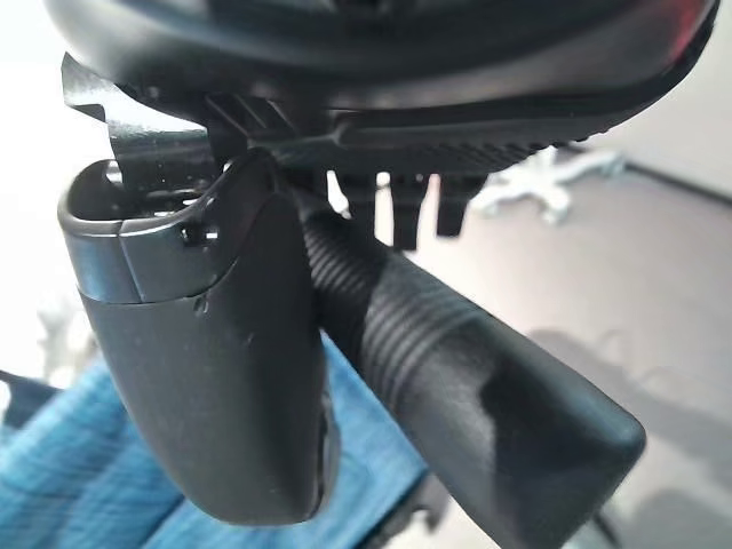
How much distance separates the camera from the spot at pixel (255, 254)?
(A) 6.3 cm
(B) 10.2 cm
(A) 6.3 cm
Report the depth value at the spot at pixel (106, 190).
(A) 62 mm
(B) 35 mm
(A) 62 mm
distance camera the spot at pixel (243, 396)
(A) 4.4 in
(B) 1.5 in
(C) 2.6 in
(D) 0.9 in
(C) 2.6 in
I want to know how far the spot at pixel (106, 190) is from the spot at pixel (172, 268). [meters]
0.023 m
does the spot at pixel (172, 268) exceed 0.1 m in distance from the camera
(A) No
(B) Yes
(A) No
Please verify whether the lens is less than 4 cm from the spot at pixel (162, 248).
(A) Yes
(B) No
(B) No
